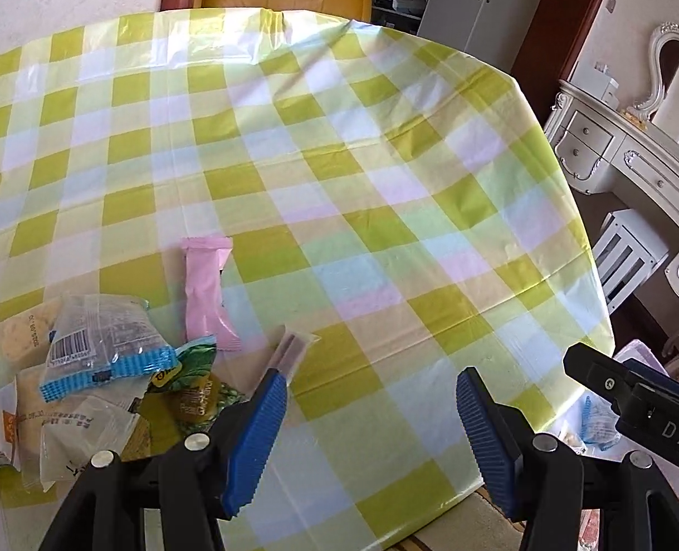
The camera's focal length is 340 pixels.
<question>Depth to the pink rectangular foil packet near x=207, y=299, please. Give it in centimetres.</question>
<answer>20.7 cm.</answer>
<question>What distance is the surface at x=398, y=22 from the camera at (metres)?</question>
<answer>2.110 m.</answer>
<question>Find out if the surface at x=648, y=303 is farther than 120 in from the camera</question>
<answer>No.</answer>
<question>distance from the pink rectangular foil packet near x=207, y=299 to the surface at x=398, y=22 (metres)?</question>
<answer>2.795 m.</answer>
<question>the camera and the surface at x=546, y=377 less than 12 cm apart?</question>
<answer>No.</answer>
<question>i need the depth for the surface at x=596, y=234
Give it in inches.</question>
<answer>56.3 in.</answer>
